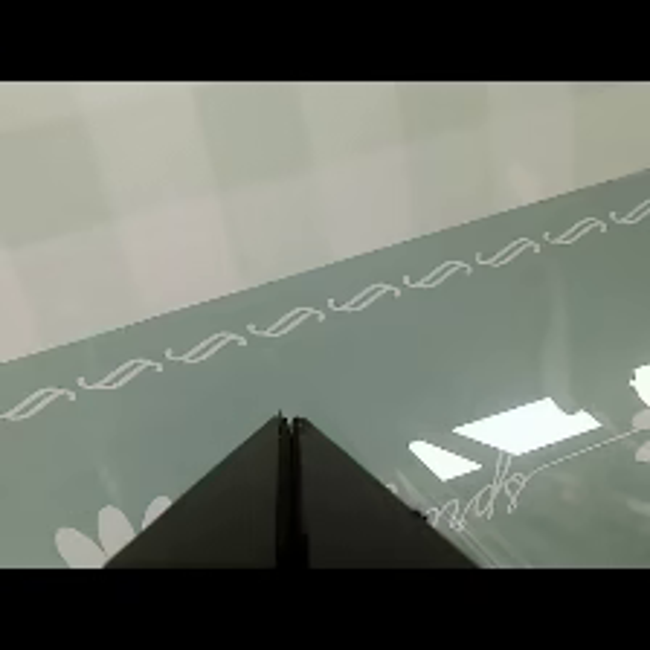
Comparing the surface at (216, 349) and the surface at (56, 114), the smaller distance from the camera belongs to the surface at (56, 114).
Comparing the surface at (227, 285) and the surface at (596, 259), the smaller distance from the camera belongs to the surface at (227, 285).
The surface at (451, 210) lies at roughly 297 mm from the camera.
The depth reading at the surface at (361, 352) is 302 mm.
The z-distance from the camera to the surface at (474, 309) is 313 mm.
